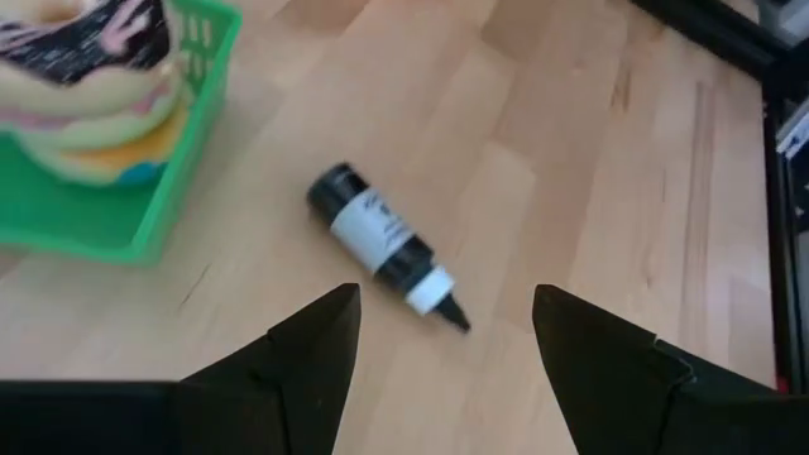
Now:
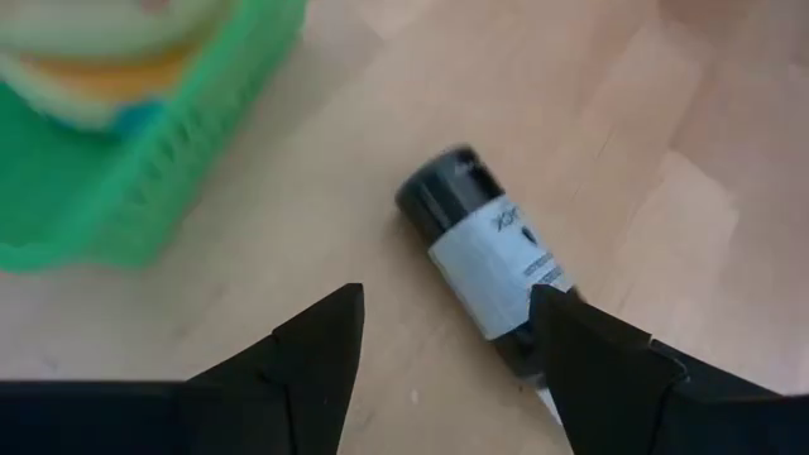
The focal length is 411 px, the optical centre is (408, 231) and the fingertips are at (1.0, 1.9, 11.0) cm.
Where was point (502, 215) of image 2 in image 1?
[367, 200]
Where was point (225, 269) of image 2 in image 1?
[207, 256]
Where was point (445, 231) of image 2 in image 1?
[336, 215]
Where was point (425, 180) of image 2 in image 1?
[321, 185]
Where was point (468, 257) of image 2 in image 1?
[351, 228]
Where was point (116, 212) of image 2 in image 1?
[152, 230]
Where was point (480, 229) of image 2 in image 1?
[355, 210]
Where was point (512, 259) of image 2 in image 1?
[375, 225]
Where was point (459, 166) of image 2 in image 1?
[340, 175]
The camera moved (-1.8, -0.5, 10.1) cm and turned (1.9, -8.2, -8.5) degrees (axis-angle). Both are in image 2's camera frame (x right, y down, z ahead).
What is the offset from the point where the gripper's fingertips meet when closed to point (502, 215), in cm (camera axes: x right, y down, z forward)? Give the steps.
In image 1: (367, 200)
Lens distortion: small
Corrected for the turn = (367, 200) rotated by (-1.9, 8.2, 8.5) degrees = (430, 212)
Disparity in x = 430 - 502 = -72 px
Pixels from centre = 430 - 408 = 22 px
Depth = (focal length * move right - pixels from centre * move ahead) / disparity = (411 * (-1.8) - 22 * 10.1) / (-72) = (-739.8 - 222.2) / (-72) = -962 / (-72) = 13.4 cm
Right of the camera = (x - centre x) * depth / focal length = (502 - 408) * 13.4 / 411 = 3.1 cm
Down from the camera = (y - centre y) * depth / focal length = (215 - 231) * 13.4 / 411 = -0.5 cm
Offset = (right, down, depth) - fingertips = (3.1, -0.5, 13.4) - (1.0, 1.9, 11.0) = (2.1, -2.4, 2.4) cm
Between the fingers? no
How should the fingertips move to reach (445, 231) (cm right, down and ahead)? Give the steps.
In image 1: (336, 215)
Lens distortion: small
Corrected for the turn = (336, 215) rotated by (-1.9, 8.2, 8.5) degrees = (397, 223)
Disparity in x = 397 - 445 = -48 px
Pixels from centre = 397 - 408 = -11 px
Depth = (focal length * move right - pixels from centre * move ahead) / disparity = (411 * (-1.8) - (-11) * 10.1) / (-48) = (-739.8 - (-111.1)) / (-48) = -628.7 / (-48) = 13.1 cm
Right of the camera = (x - centre x) * depth / focal length = (445 - 408) * 13.1 / 411 = 1.2 cm
Down from the camera = (y - centre y) * depth / focal length = (231 - 231) * 13.1 / 411 = 0.0 cm
Offset = (right, down, depth) - fingertips = (1.2, 0.0, 13.1) - (1.0, 1.9, 11.0) = (0.2, -1.9, 2.1) cm
Between the fingers? no
